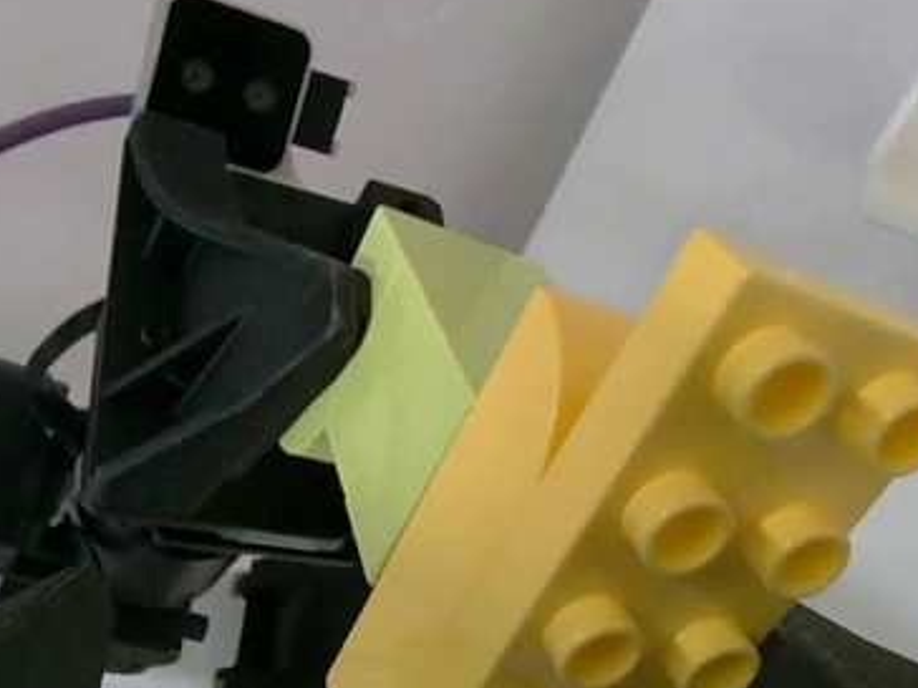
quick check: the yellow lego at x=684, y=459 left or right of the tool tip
right
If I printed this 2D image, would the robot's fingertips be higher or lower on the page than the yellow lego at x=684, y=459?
lower
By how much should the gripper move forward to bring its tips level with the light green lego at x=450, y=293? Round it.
3cm
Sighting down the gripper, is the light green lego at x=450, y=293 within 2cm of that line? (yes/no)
no
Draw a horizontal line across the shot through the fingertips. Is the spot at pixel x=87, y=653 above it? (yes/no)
no
